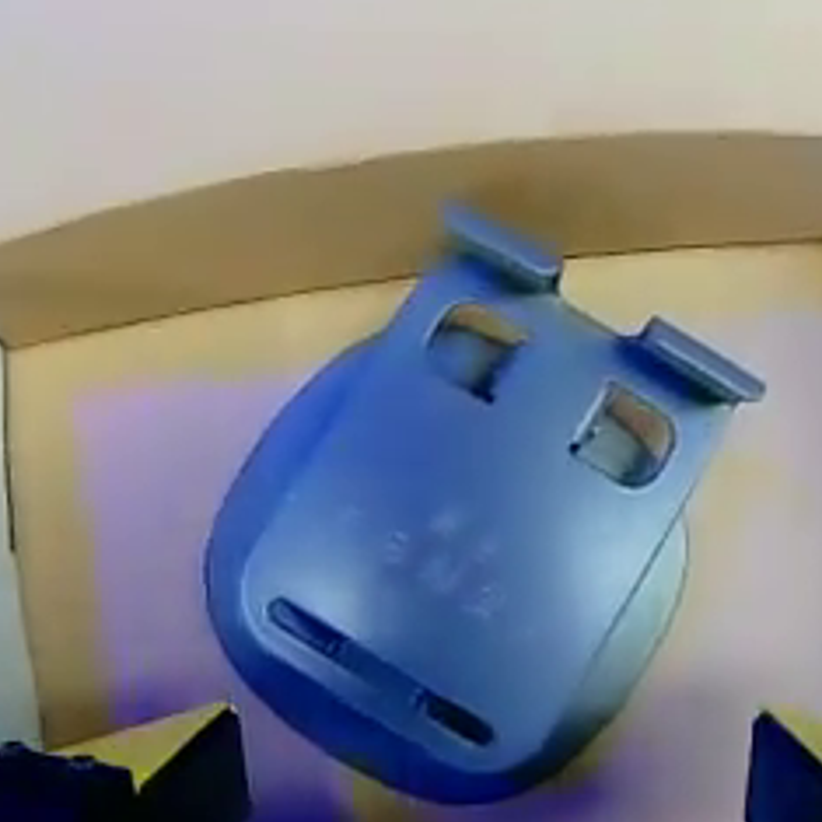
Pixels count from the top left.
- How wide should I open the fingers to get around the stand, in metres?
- 0.079 meters
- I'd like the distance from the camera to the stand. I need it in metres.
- 0.110 meters
